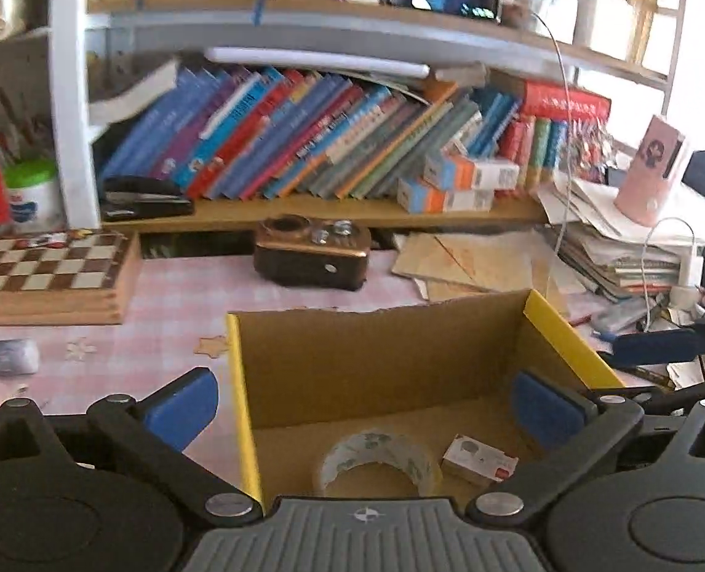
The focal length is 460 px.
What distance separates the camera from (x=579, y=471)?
0.218 ft

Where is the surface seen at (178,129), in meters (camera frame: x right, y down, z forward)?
(-0.239, -0.210, 0.571)

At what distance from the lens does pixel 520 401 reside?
0.422ft

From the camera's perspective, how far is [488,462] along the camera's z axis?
32.3cm

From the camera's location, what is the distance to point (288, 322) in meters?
0.303

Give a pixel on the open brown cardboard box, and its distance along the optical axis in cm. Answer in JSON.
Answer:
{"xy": [374, 364], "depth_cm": 34.3}

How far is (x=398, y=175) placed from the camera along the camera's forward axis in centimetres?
68.5

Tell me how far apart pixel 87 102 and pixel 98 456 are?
554mm

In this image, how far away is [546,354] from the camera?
33.2 cm

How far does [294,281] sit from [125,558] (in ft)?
1.613

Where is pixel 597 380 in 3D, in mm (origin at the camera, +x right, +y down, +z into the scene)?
(166, 66, 278)

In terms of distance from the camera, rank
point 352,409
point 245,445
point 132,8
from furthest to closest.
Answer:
1. point 132,8
2. point 352,409
3. point 245,445

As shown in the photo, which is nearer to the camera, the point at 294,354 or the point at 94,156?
the point at 294,354

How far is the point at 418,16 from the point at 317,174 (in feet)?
0.890

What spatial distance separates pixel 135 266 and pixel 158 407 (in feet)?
1.525

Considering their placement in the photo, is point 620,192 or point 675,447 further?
point 620,192

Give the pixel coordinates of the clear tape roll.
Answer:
(378,459)

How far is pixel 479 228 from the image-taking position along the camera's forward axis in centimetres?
71.1

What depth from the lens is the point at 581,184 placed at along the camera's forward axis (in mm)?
669
